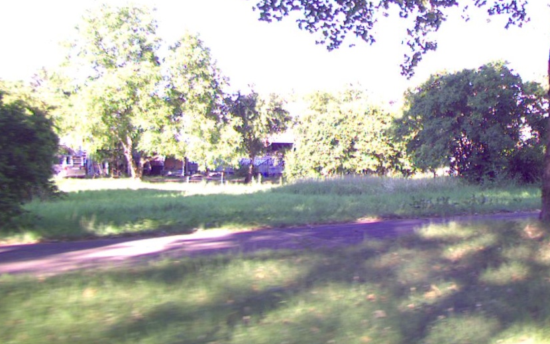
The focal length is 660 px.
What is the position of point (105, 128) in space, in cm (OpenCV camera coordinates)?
(-1297, -327, 5248)

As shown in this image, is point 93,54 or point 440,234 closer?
point 440,234

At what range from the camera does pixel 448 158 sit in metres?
33.2

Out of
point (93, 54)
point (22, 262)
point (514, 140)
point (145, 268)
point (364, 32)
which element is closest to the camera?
point (145, 268)

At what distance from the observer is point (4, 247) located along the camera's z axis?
29.9 feet

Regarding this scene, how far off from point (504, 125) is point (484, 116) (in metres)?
2.05

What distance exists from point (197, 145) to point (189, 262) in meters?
40.5

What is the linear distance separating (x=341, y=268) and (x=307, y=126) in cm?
4340

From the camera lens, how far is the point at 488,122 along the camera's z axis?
35157 millimetres

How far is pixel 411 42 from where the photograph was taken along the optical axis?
53.5 ft

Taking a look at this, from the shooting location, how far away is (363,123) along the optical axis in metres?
50.7

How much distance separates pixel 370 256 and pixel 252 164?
5740cm

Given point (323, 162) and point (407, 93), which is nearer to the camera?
point (407, 93)

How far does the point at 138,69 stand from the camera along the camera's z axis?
46.4m

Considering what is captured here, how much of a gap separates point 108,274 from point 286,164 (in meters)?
47.8

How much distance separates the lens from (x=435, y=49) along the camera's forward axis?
1727 centimetres

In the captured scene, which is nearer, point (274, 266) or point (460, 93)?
point (274, 266)

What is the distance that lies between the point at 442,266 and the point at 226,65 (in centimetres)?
4540

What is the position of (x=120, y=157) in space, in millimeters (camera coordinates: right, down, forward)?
(-13391, -1217, 59558)

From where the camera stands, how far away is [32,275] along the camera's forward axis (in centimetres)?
653

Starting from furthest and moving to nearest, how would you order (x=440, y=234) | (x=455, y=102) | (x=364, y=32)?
(x=455, y=102), (x=364, y=32), (x=440, y=234)

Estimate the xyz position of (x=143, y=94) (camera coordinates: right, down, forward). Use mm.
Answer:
(-9068, -5228, 47086)

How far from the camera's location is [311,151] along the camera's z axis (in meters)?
50.1
